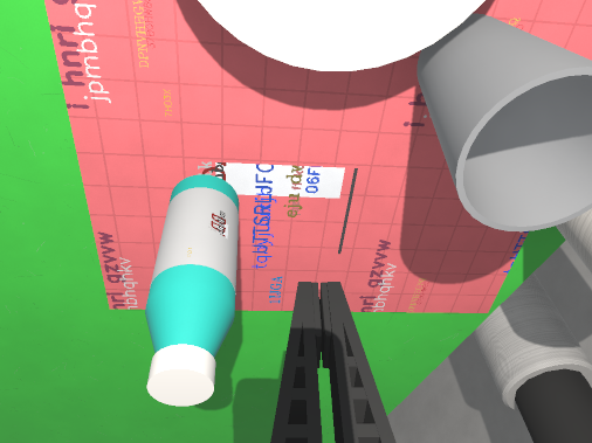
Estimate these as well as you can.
- the spot at pixel (104, 383) distance from viewpoint: 45.7 cm
- point-to-point distance the spot at pixel (104, 383)–the cup located at (524, 138): 40.8 cm
- nearest pick (the spot at pixel (180, 181), the cup located at (524, 138)): the cup located at (524, 138)
- the bottle located at (192, 289) camera depth: 24.2 cm
